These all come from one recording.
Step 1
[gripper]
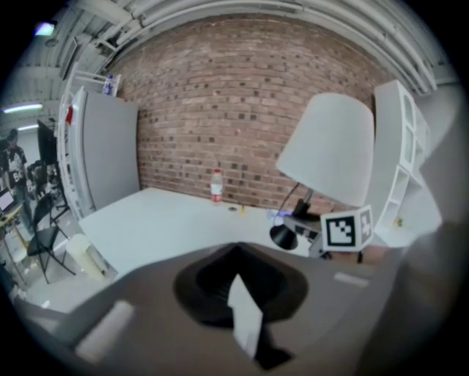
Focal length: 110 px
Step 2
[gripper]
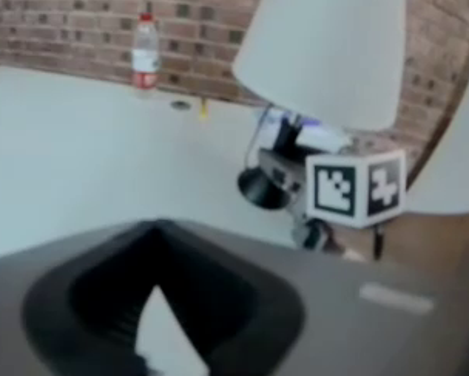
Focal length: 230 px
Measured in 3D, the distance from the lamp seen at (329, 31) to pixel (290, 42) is 37 millimetres.
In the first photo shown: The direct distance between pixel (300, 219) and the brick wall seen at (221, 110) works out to 792 millimetres.
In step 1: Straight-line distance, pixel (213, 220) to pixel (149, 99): 1209 millimetres.
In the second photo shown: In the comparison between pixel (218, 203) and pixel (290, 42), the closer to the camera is pixel (290, 42).
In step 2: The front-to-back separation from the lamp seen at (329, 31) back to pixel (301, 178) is 119 millimetres.
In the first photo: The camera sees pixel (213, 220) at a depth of 527 millimetres.
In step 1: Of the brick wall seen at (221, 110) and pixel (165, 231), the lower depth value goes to pixel (165, 231).
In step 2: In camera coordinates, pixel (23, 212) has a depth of 262 millimetres.
